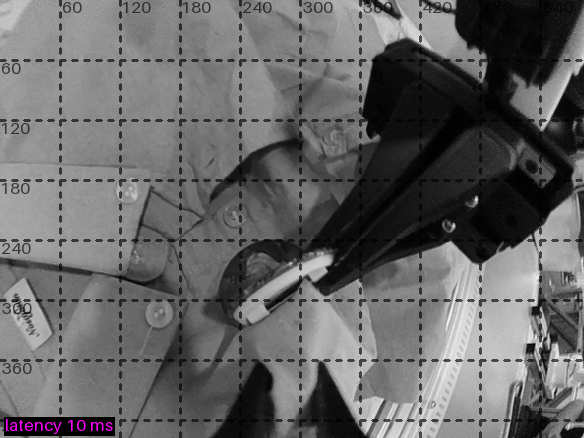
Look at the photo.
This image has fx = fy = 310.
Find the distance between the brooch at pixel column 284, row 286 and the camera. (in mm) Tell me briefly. It's roughly 89 millimetres from the lens.
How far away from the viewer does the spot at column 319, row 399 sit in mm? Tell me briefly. Its depth is about 70 millimetres.
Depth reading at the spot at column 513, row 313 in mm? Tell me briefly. 523 millimetres from the camera.
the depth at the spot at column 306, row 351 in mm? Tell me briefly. Close to 86 millimetres.
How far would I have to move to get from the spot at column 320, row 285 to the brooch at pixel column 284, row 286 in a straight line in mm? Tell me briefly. The distance is about 12 millimetres.
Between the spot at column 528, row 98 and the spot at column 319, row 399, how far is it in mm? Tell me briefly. 128 millimetres or so.
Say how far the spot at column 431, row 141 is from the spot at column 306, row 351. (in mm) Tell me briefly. My estimate is 80 millimetres.
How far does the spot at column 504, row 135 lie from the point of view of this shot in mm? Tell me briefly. Close to 90 millimetres.
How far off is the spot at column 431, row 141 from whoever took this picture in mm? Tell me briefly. Looks like 97 millimetres.
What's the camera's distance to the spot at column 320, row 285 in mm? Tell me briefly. Somewhere near 94 millimetres.
